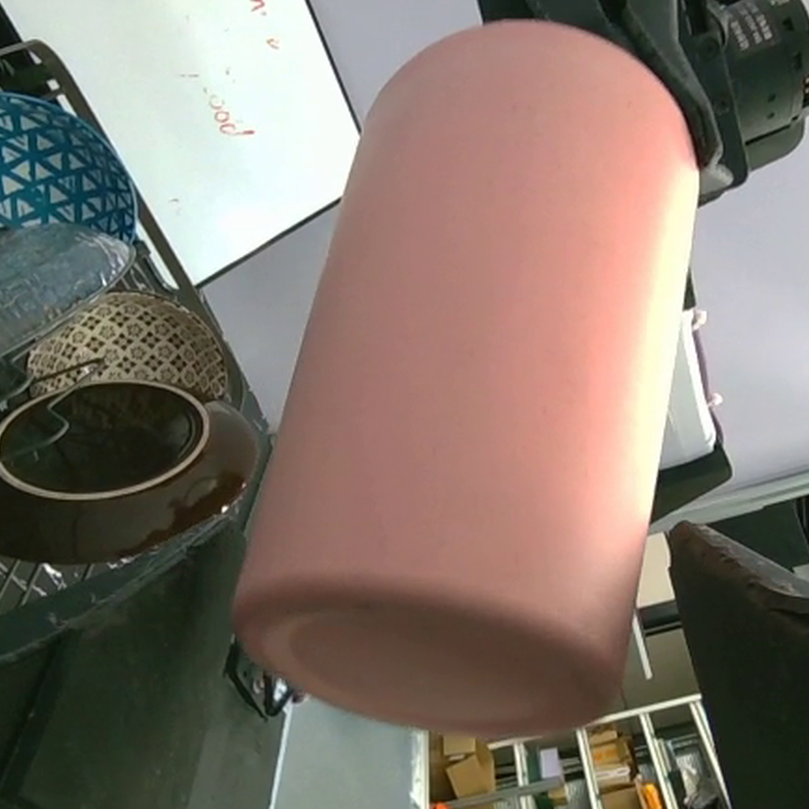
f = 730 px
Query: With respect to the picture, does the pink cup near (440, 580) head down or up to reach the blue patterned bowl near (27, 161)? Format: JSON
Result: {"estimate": "up"}
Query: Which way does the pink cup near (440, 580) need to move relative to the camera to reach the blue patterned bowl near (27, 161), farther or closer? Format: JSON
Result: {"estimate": "farther"}
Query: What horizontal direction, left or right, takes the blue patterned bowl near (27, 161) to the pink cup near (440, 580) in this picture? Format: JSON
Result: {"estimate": "right"}
